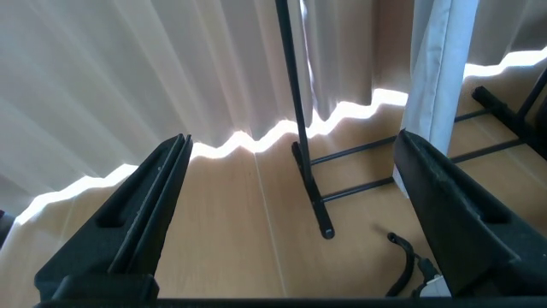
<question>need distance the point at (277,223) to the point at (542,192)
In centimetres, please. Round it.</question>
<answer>I'd say 80 cm.</answer>
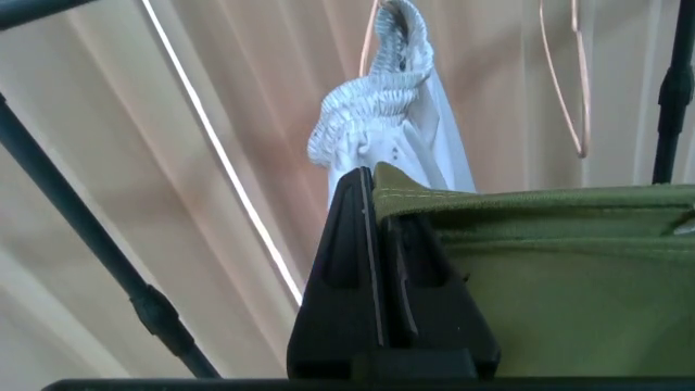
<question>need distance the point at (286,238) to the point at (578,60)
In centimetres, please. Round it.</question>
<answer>I'd say 68 cm.</answer>
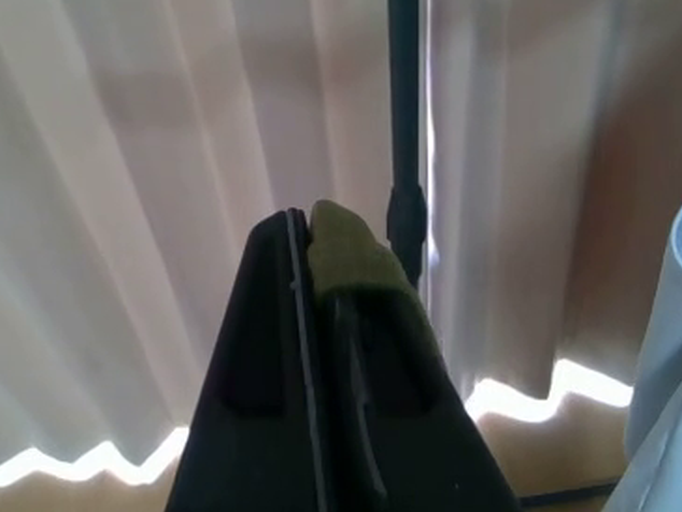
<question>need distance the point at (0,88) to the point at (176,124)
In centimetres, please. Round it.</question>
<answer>I'd say 20 cm.</answer>
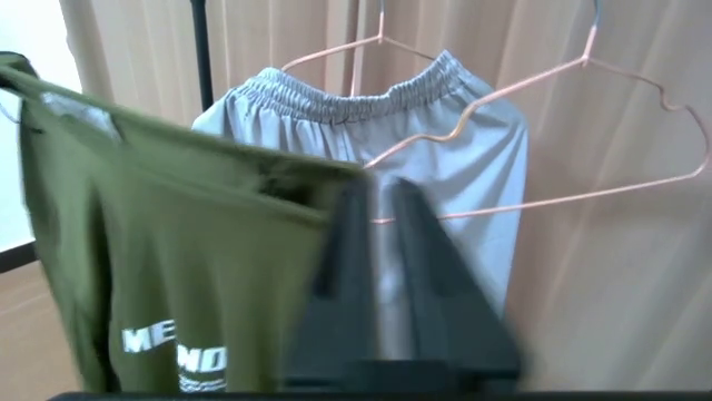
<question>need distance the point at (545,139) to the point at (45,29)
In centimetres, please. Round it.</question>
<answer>I'd say 140 cm.</answer>
